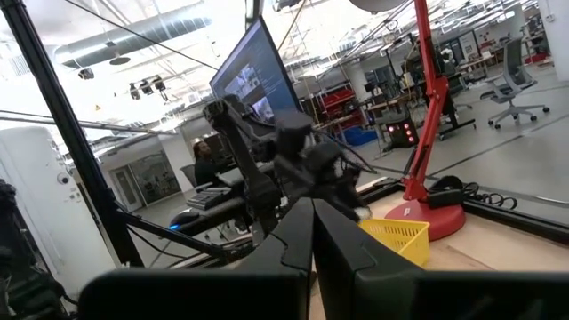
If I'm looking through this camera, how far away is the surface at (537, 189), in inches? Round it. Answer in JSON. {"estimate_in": 87}
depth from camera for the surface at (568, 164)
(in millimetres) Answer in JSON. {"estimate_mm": 2414}
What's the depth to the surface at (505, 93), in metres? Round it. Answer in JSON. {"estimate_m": 4.13}
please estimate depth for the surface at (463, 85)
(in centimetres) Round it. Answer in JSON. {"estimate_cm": 506}
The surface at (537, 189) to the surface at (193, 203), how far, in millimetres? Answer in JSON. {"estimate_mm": 2543}
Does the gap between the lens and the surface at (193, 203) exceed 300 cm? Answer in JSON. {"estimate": false}
